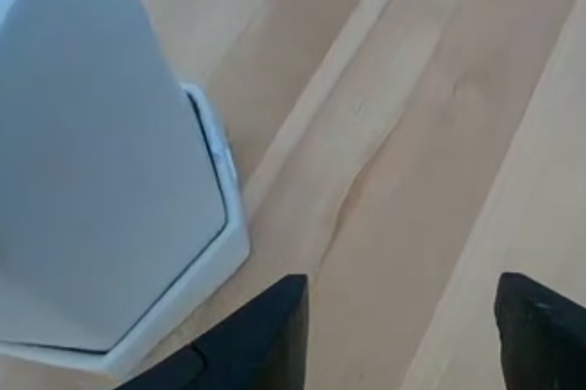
Q: Teleop check — nudging the hand 41 mm forward, would it still be short of the pot at (29, 198)?
A: no
Q: Would the gripper have to move left or right to meet the pot at (29, 198)? Tell me briefly.
A: From what I can see, left.
